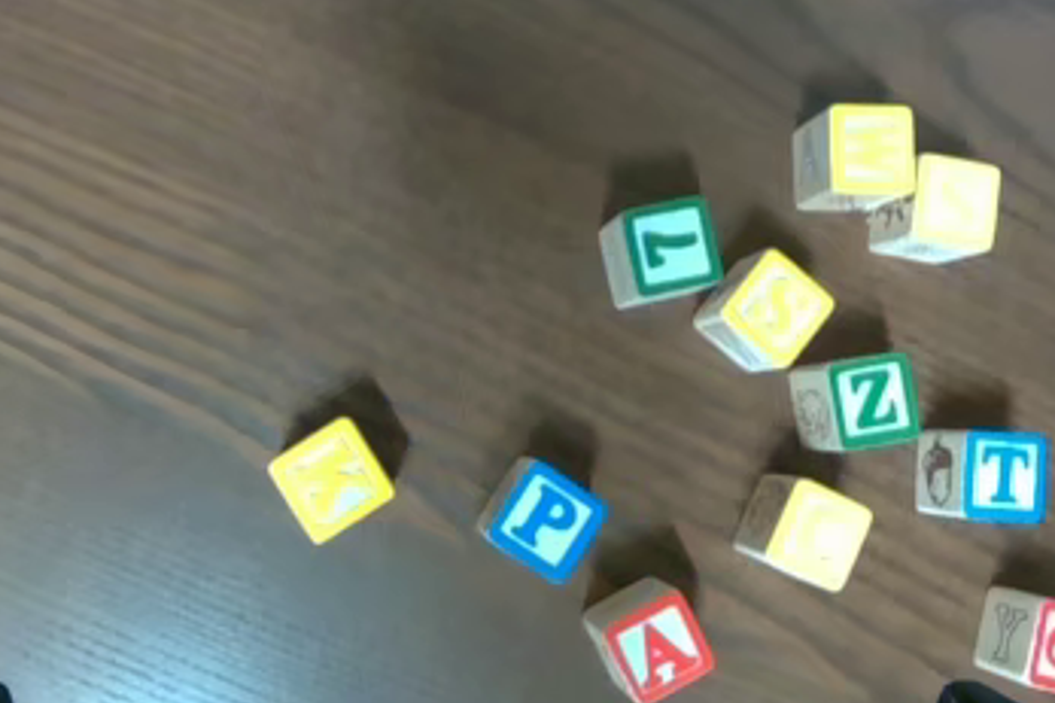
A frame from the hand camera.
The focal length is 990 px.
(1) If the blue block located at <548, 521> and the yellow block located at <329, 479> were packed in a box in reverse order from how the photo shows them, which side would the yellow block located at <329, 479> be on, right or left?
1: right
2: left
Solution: 1
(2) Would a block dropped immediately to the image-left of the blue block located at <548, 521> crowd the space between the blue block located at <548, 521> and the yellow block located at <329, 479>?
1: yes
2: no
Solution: 1
